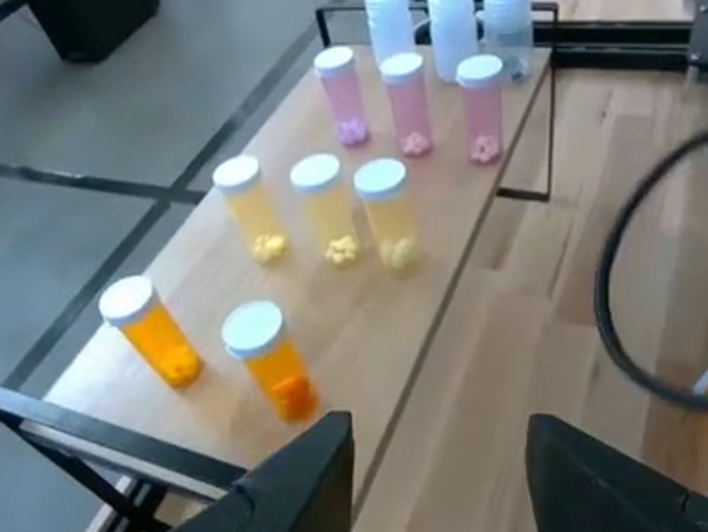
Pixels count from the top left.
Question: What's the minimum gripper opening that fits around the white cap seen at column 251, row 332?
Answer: Somewhere near 2.6 centimeters.

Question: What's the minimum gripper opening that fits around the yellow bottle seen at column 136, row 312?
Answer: Somewhere near 2.1 centimeters.

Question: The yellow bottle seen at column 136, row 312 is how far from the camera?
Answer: It's about 27.0 centimeters away.

